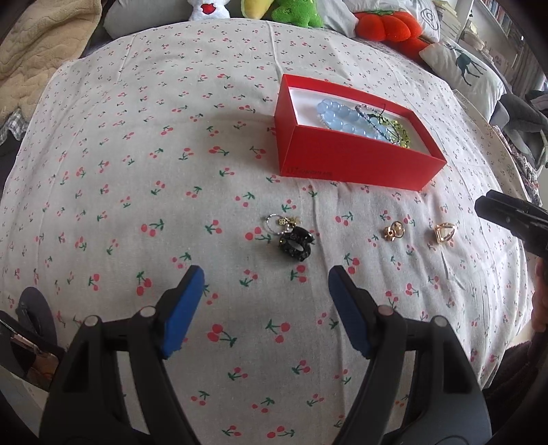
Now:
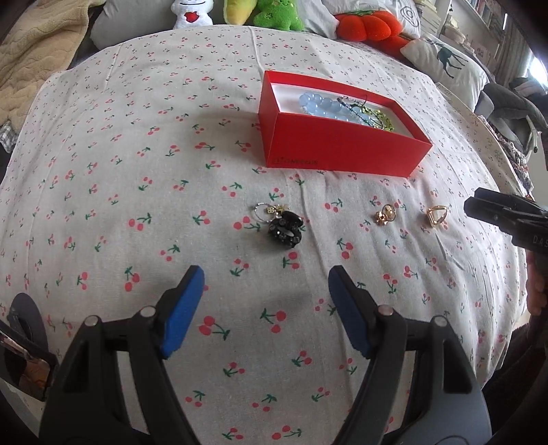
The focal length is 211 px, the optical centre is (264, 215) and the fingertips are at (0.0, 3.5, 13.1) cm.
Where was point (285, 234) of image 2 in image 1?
[295, 248]
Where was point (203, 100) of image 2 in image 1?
[218, 99]
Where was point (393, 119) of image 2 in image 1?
[409, 130]
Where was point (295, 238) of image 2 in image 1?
[304, 253]
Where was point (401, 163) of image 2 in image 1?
[414, 178]
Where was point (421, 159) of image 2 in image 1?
[434, 174]
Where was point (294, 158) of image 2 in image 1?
[309, 169]
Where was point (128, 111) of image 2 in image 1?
[141, 106]
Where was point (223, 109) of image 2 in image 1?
[239, 111]
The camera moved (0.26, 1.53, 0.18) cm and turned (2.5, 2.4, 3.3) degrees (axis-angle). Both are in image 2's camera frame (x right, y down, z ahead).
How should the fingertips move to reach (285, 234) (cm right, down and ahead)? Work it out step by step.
Match in image 1: (295, 248)
Lens distortion: small
With the camera's turn undone = (295, 248) rotated by (-2.5, -2.4, -3.3) degrees = (288, 256)
Disparity in y = 256 - 234 = 22 px
Pixels from centre = 256 - 215 = 41 px
Depth = (focal length · move down - pixels from centre · move ahead) / disparity = (211 · 1.53 - 41 · 0.18) / 22 = (322.83 - 7.38) / 22 = 315.45 / 22 = 14.3 cm
Right of the camera = (x - centre x) · depth / focal length = (285 - 264) · 14.3 / 211 = 1.4 cm
Down from the camera = (y - centre y) · depth / focal length = (234 - 215) · 14.3 / 211 = 1.3 cm
Offset = (right, down, depth) - fingertips = (1.4, 1.3, 14.3) - (0.0, 3.5, 13.1) = (1.4, -2.2, 1.2) cm
Between the fingers? no
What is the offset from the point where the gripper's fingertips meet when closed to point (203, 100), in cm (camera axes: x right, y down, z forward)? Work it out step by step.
Match in image 1: (218, 99)
Lens distortion: too large to triangulate
Depth ≈ 22.3 cm
Right of the camera ≈ -7.5 cm
Down from the camera ≈ -14.1 cm
Offset = (right, down, depth) - fingertips = (-7.5, -14.1, 22.3) - (0.0, 3.5, 13.1) = (-7.5, -17.6, 9.2) cm
Between the fingers? no
